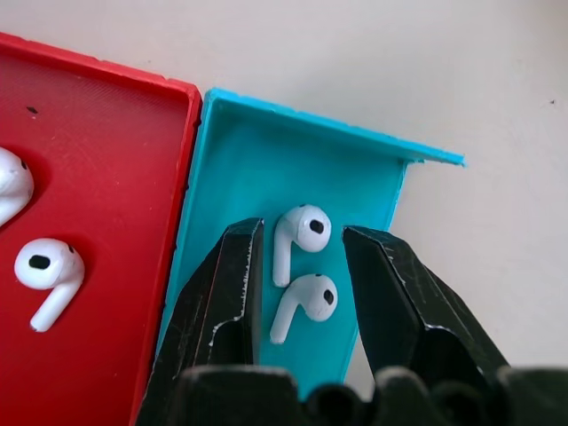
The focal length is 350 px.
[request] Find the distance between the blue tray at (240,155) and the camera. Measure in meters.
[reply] About 0.114m from the camera.
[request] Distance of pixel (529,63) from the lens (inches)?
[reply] 5.1in or so.
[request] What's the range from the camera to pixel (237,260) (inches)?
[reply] Depth: 2.8in.
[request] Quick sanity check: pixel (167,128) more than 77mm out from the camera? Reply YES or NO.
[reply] YES
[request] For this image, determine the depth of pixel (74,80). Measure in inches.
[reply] Roughly 4.0in.
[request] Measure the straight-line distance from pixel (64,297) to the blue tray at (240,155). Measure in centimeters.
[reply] Estimated: 7.2cm.
